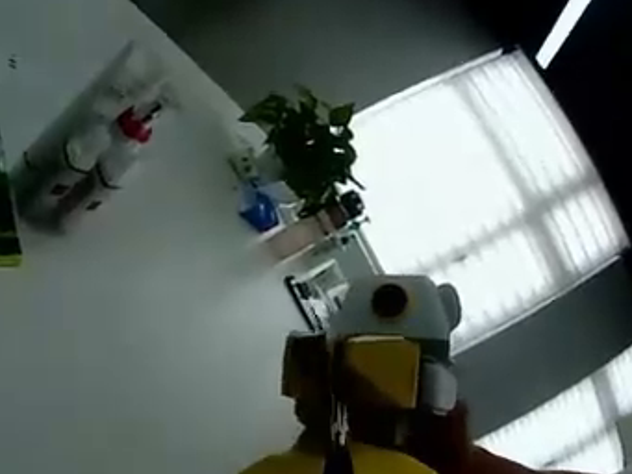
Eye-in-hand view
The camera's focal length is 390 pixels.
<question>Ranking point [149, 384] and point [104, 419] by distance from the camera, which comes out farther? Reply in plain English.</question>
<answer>Point [149, 384] lies farther out.</answer>
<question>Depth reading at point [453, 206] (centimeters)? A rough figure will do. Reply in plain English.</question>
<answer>About 243 centimeters.</answer>
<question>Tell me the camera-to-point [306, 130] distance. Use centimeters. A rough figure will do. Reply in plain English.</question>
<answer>108 centimeters from the camera.</answer>
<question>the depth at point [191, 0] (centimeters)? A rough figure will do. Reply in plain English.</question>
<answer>274 centimeters.</answer>
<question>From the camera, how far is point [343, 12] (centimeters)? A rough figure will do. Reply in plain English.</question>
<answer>Its depth is about 257 centimeters.</answer>
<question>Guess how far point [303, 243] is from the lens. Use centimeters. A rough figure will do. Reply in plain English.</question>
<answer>The camera is 102 centimeters from point [303, 243].</answer>
